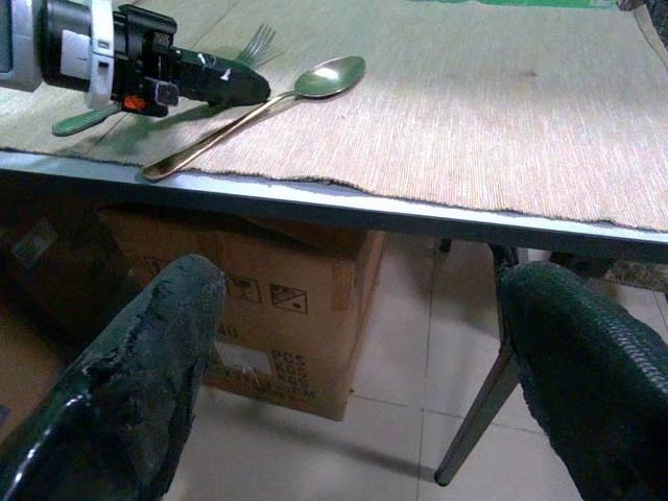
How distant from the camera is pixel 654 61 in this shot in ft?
1.145

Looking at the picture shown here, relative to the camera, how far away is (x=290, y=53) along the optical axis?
376mm

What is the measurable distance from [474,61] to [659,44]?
0.163 metres

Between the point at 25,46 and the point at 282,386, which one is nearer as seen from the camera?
the point at 25,46

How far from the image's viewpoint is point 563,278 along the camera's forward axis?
81mm

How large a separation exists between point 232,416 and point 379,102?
2.382ft

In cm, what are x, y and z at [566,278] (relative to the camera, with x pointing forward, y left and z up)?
(8.1, -4.5, -0.6)

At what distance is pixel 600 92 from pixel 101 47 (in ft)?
1.123

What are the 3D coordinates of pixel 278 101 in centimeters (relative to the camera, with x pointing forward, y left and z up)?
(32.1, 4.2, 11.1)

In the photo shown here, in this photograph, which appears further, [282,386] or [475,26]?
[282,386]

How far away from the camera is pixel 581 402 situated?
0.229 feet

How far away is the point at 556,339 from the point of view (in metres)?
0.076

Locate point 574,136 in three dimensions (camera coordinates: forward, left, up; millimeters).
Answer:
(281, -162, 75)

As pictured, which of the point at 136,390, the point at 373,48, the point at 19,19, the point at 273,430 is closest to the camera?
the point at 136,390

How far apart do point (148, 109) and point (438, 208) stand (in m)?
0.191

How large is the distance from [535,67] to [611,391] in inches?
14.08

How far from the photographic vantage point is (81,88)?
24.3cm

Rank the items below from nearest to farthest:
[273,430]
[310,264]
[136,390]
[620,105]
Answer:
[136,390] < [620,105] < [310,264] < [273,430]

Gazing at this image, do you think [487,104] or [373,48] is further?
[373,48]

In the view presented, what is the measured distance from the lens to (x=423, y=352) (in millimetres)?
888

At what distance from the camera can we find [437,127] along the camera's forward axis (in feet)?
0.957

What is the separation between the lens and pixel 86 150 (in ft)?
0.921

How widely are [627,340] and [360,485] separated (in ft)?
2.648
